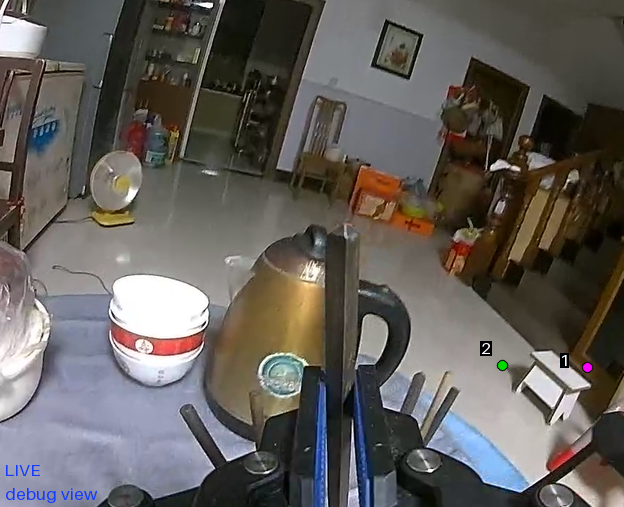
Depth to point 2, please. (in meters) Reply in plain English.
The camera sees point 2 at a depth of 2.07 m.
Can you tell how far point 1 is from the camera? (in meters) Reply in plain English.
Measured from the camera, point 1 is 1.85 m away.
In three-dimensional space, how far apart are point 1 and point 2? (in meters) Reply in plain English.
The real-world distance between point 1 and point 2 is approximately 0.48 m.
